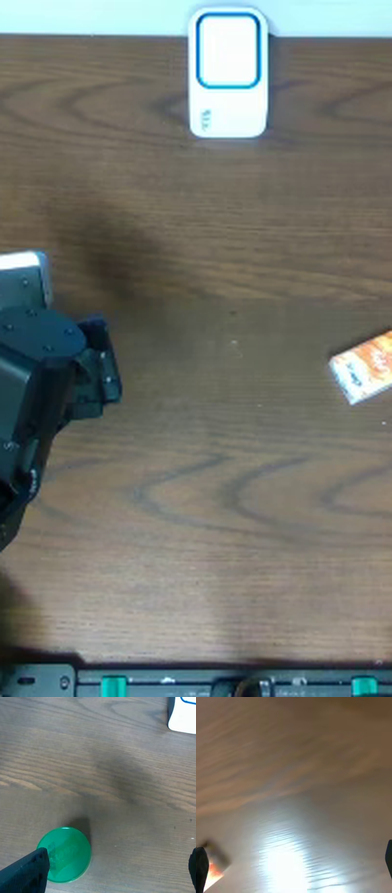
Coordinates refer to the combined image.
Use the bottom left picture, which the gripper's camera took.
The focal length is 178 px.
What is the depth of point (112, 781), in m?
0.35
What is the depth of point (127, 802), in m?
0.34
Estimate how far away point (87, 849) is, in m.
0.22
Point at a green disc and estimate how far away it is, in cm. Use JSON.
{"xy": [65, 854], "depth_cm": 20.6}
